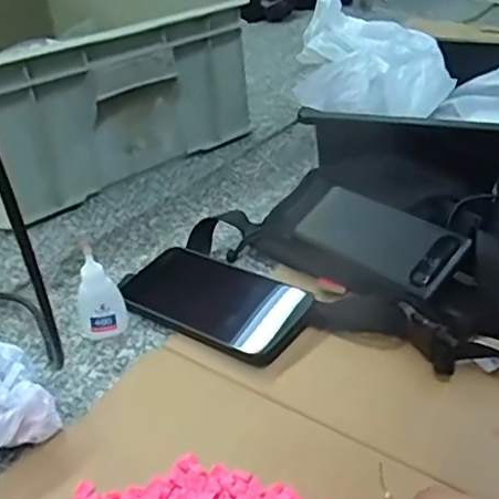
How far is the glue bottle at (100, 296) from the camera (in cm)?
49.0
